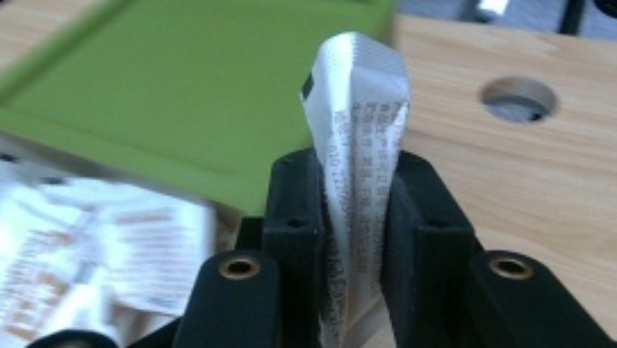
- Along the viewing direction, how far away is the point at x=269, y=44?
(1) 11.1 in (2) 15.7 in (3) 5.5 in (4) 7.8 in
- (4) 7.8 in
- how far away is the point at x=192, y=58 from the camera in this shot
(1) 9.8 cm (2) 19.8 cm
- (2) 19.8 cm
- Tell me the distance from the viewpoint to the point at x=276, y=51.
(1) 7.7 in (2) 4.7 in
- (1) 7.7 in
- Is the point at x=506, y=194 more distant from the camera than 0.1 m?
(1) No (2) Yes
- (2) Yes
